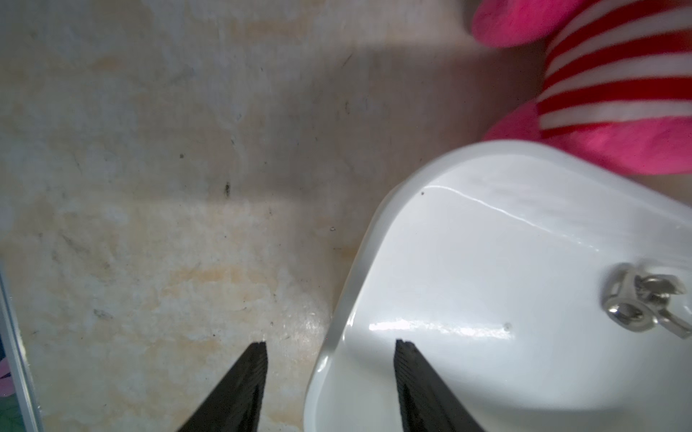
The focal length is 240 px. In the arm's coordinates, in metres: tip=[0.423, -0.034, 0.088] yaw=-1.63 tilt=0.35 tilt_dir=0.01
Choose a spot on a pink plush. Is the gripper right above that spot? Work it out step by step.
Pink plush: at (611, 108)
Where the gripper would land: (339, 282)
Error right in the picture ~ 0.098 m
Error up in the picture ~ 0.086 m
Picture right, in the arm's axes = (cos(yaw), sin(yaw)) = (cos(-1.63), sin(-1.63)) = (-0.059, -0.998)
Picture up, in the arm's axes = (-sin(yaw), cos(yaw)) = (0.998, -0.059)
Move = error right * picture right + error up * picture up = 0.098 * (-0.059, -0.998) + 0.086 * (0.998, -0.059) = (0.080, -0.103) m
Target = tip + move = (0.423, -0.034) + (0.080, -0.103) = (0.503, -0.137) m
Distance to move = sqrt(0.080**2 + (-0.103)**2) = 0.130 m
Lined up (within 0.02 m)? 0.130 >= 0.02, so no
